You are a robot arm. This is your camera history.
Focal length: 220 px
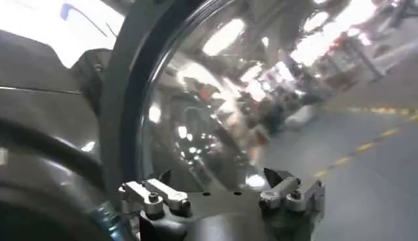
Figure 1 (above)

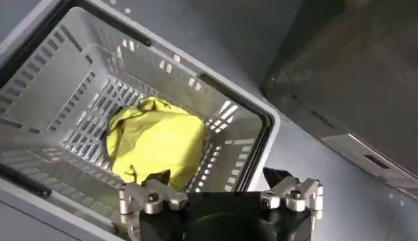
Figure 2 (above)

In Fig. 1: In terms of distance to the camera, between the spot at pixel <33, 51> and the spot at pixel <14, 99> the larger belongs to the spot at pixel <33, 51>.
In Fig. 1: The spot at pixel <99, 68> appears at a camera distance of 56.1 cm.
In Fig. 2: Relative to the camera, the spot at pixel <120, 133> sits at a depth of 43.8 cm.
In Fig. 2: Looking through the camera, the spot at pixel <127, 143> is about 41.0 cm away.
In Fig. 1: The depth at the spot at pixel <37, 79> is 38.9 cm.
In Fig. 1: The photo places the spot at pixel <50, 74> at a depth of 42.2 cm.
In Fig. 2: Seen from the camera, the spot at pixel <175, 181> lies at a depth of 43.6 cm.
